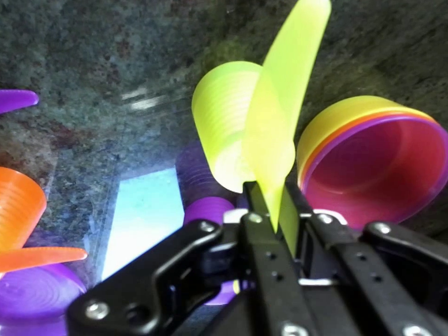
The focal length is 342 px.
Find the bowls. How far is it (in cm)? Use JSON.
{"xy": [376, 159], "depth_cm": 32.0}
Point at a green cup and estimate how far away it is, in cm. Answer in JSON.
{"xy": [222, 112], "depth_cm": 22.9}
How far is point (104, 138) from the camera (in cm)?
30.3
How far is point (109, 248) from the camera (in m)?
0.394
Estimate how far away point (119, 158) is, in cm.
31.7
